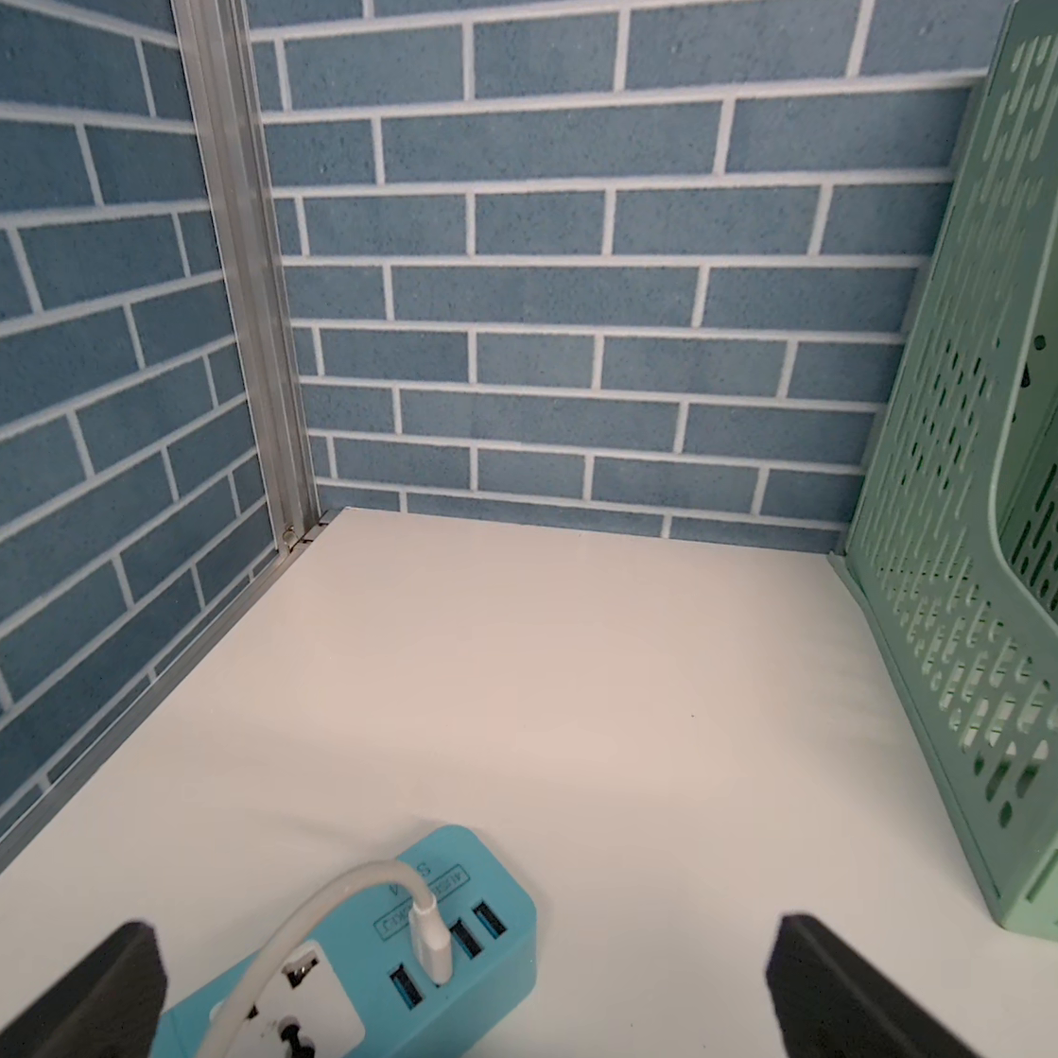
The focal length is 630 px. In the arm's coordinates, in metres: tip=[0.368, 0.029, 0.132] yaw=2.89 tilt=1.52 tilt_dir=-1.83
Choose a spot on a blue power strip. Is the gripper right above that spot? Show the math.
Blue power strip: pixel (508, 971)
Where the gripper would land: below the image
Error right in the image ≈ 0.012 m
Error up in the image ≈ 0.054 m
Image right, in the arm's axes = (cos(yaw), sin(yaw)) = (cos(2.89), sin(2.89)) = (-0.969, 0.249)
Image up, in the arm's axes = (-sin(yaw), cos(yaw)) = (-0.249, -0.969)
Move = error right × image right + error up × image up = 0.012 × (-0.969, 0.249) + 0.054 × (-0.249, -0.969) = (-0.025, -0.049) m
Goal = tip + move = (0.368, 0.029) + (-0.025, -0.049) = (0.343, -0.020) m
Length of the move = √((-0.025)² + (-0.049)²) = 0.055 m
Lined up (within 0.02 m)? 0.055 ≥ 0.02, so no
